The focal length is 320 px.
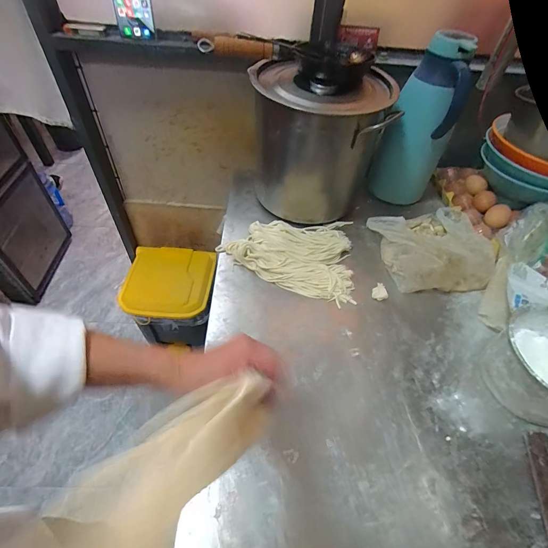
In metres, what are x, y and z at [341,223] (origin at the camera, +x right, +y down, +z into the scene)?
(0.149, -0.110, 0.700)

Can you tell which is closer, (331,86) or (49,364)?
(49,364)

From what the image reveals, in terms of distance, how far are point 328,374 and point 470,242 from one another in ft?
1.209

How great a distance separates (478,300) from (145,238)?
1006mm

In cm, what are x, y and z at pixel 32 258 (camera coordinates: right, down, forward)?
(-123.1, -8.0, 163.1)

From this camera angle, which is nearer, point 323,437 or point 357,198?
point 323,437

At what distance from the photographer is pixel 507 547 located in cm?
36.6

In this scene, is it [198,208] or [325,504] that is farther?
[198,208]

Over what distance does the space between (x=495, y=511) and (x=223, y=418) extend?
34.9cm

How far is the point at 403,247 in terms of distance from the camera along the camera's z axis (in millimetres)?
611

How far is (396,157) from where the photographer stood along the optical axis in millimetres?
656

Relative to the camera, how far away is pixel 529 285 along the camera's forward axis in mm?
549

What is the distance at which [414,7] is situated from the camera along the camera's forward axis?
630 millimetres

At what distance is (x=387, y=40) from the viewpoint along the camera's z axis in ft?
2.221

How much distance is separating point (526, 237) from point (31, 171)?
68.21 inches

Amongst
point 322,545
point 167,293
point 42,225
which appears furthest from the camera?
point 42,225

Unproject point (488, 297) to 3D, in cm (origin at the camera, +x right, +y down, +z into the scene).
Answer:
(39.3, 4.3, 58.7)

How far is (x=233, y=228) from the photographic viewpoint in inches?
26.94

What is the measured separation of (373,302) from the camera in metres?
0.573

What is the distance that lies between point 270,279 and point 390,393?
0.893 feet

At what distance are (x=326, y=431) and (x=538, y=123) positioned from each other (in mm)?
666

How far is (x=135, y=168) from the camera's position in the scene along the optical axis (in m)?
0.946

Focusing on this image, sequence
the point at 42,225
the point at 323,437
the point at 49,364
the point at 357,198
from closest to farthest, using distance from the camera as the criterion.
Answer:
the point at 49,364 → the point at 323,437 → the point at 357,198 → the point at 42,225
